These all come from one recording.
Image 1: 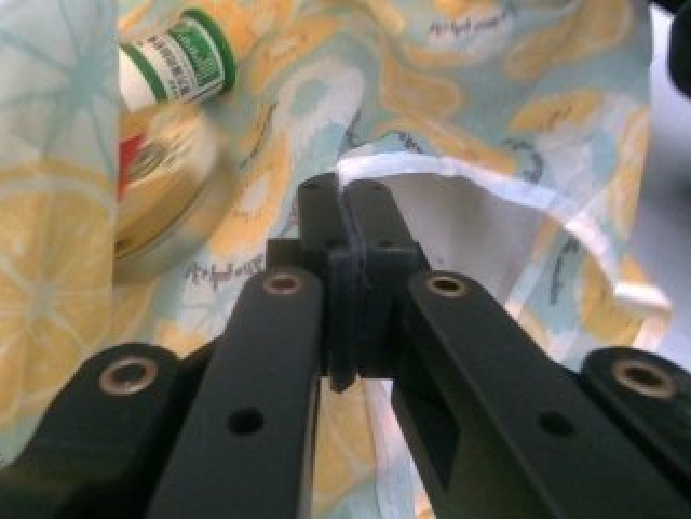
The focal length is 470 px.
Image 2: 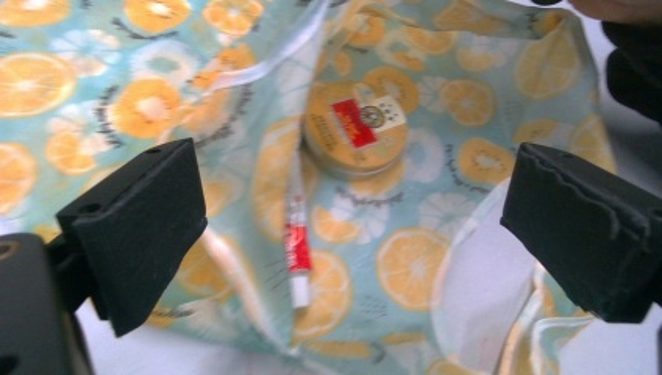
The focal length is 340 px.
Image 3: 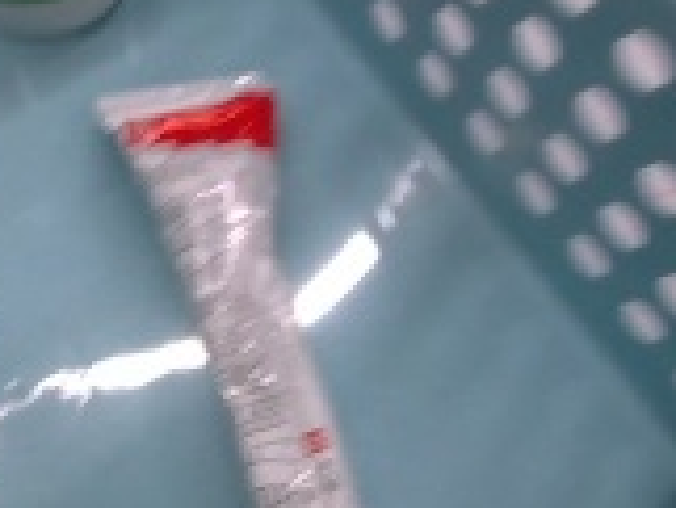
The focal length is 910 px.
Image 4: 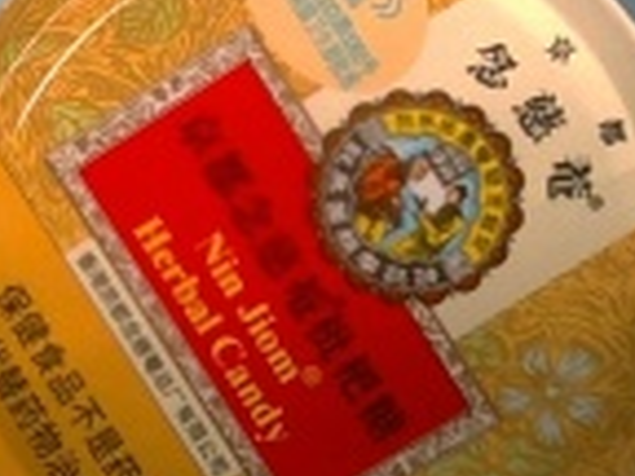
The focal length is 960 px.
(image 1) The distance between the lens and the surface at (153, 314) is 7 inches.
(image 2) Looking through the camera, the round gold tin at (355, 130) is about 9 inches away.
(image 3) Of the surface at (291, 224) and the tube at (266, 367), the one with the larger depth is the surface at (291, 224).
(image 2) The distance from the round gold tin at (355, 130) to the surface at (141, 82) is 6 inches.
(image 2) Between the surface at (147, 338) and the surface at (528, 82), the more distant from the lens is the surface at (528, 82).
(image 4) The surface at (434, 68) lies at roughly 3 inches from the camera.
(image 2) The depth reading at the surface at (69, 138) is 8 inches.
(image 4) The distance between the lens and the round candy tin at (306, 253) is 3 inches.
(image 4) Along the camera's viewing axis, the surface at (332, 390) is 3 inches out.
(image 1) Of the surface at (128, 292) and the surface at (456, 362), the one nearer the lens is the surface at (456, 362).
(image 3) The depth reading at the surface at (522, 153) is 6 inches.
